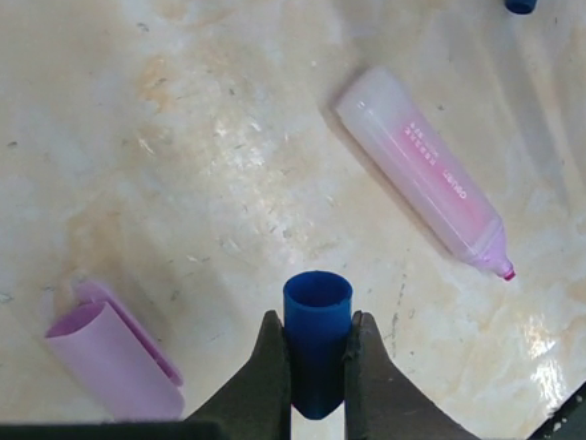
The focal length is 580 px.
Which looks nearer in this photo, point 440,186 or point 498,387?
point 440,186

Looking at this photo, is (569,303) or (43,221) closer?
(43,221)

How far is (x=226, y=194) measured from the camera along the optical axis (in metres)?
0.182

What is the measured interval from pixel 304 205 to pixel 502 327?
0.360ft

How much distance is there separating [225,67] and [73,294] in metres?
0.080

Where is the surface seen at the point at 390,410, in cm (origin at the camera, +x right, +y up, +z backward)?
(1.5, -2.8, -8.4)

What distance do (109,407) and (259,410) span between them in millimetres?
89

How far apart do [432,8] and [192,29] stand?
0.090 meters

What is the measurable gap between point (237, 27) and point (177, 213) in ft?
0.195

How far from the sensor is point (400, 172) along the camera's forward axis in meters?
0.193

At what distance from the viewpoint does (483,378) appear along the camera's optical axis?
0.238m

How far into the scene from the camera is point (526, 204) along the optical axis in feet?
0.783

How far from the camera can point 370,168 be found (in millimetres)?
203

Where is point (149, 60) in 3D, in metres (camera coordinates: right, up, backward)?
(-0.041, 0.045, -0.169)

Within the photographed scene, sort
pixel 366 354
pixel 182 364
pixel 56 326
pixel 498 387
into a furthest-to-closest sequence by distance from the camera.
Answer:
pixel 498 387, pixel 182 364, pixel 56 326, pixel 366 354

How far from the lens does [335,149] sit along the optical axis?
19.7 centimetres

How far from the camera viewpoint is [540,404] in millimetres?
255

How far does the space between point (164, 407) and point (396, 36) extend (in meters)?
0.144

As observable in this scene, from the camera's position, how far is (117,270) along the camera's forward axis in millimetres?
170

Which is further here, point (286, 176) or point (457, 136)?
point (457, 136)

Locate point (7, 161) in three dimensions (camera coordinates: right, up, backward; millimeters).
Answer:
(-75, 15, -156)

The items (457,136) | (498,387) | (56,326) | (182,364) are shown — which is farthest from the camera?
(498,387)

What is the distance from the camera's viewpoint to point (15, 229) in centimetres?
15.8
